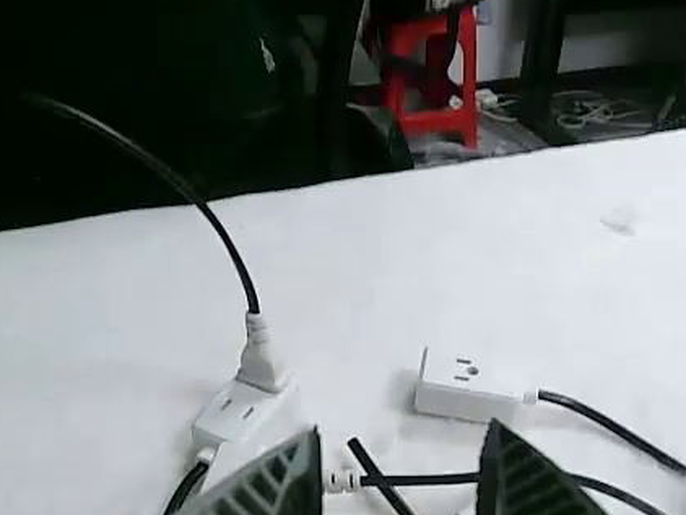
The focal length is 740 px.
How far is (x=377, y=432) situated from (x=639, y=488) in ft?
0.343

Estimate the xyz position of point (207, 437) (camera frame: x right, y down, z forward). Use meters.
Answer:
(-0.053, 0.071, 0.288)

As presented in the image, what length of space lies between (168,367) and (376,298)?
0.104 meters

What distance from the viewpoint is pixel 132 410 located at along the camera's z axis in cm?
31.0

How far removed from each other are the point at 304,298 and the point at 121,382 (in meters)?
0.094

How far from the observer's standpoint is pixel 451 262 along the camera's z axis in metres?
0.387

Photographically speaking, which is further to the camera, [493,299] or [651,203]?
[651,203]

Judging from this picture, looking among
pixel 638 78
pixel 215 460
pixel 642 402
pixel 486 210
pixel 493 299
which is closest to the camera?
pixel 215 460

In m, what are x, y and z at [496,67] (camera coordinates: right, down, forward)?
(0.347, -0.428, 1.691)

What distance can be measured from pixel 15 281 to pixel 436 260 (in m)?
0.214

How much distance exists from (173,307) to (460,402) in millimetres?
144

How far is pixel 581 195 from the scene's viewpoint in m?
0.438

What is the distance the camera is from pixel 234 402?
300mm

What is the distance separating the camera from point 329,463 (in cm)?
28.9

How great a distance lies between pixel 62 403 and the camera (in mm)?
312

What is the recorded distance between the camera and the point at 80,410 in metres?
0.310

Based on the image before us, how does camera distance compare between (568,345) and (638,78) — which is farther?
(638,78)

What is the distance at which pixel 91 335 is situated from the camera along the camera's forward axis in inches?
13.47

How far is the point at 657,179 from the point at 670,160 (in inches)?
1.07

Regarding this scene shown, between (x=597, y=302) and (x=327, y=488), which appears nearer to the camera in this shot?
(x=327, y=488)

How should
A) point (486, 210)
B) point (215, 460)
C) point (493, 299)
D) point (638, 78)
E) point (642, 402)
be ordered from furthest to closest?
point (638, 78) → point (486, 210) → point (493, 299) → point (642, 402) → point (215, 460)

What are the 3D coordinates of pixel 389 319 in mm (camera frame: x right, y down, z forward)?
(22, 30, 352)

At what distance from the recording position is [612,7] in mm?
1603
